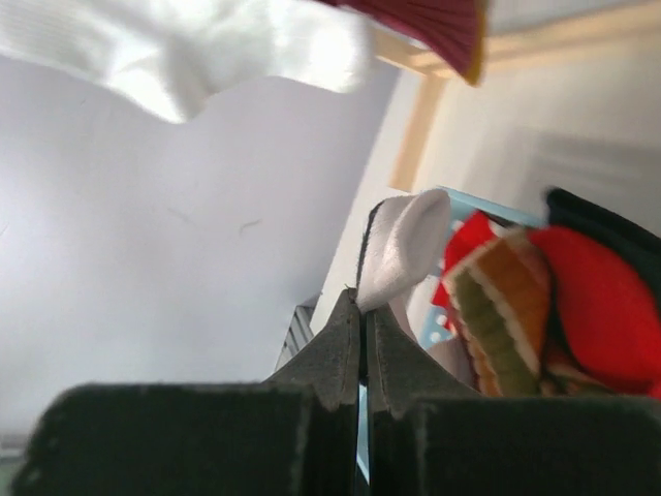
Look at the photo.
Question: From this vantage point, how far off is point (575, 353)?
A. 19.0cm
B. 40.1cm
C. 84.8cm
Answer: A

Question: Point (105, 62) closer than 20cm to the lens?
A. No
B. Yes
Answer: A

Question: Point (152, 460) and point (524, 79): which is further from the camera?
A. point (152, 460)
B. point (524, 79)
Answer: B

Question: For this image, determine the depth of point (341, 369).
A. 4.2cm
B. 8.3cm
Answer: B

Question: how far apart point (575, 353) and point (602, 304)
A. 9.8cm
B. 5.5cm
C. 1.7cm
D. 3.1cm
Answer: D

